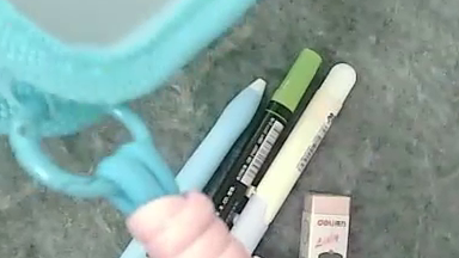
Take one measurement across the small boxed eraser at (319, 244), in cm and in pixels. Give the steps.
Real size ≈ 1.9 cm
Edge pixels: (300, 243), (347, 247)
Size in pixels = sqrt((347 - 300)^2 + (247 - 243)^2) = 47 px
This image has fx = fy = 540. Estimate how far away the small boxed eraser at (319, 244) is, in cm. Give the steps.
Distance from the camera = focal length * real size / size in pixels = 540 * 1.9 / 47 = 21.8 cm
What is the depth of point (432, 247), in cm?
23.1
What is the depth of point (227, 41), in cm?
21.5
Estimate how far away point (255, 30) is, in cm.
21.7
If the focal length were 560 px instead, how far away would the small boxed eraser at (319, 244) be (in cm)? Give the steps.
Distance from the camera = focal length * real size / size in pixels = 560 * 1.9 / 47 = 22.6 cm
